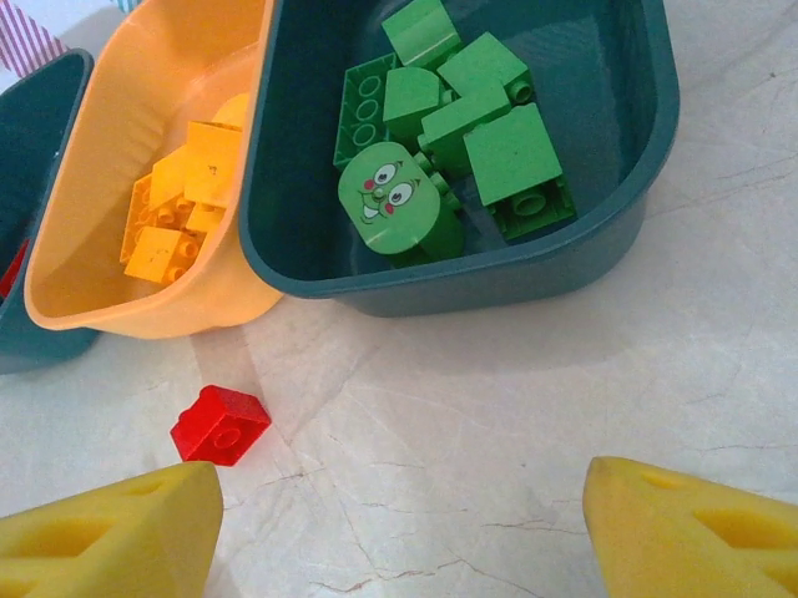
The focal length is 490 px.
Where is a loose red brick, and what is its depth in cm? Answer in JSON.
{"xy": [222, 425], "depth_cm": 22.2}
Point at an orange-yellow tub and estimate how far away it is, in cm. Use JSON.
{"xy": [75, 248], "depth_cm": 29.9}
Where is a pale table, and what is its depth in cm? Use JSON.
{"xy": [499, 412], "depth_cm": 19.4}
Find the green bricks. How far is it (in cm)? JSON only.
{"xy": [479, 113], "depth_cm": 20.8}
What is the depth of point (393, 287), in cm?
16.0
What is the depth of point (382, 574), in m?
0.193
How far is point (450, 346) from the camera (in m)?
0.214
